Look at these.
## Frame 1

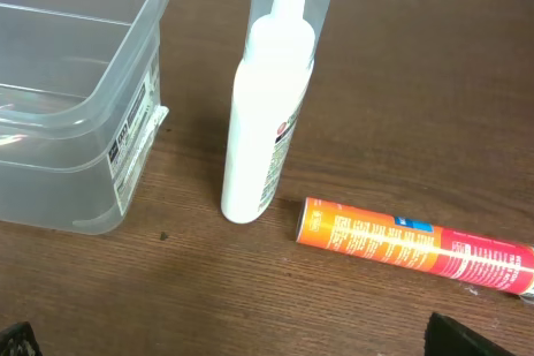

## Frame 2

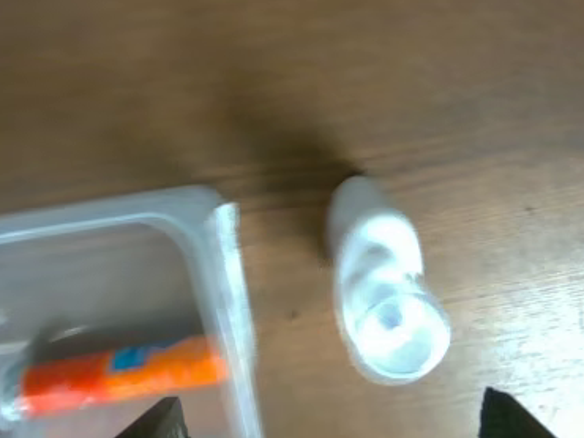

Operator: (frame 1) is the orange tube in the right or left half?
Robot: right
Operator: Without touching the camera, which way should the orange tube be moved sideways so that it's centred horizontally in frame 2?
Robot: right
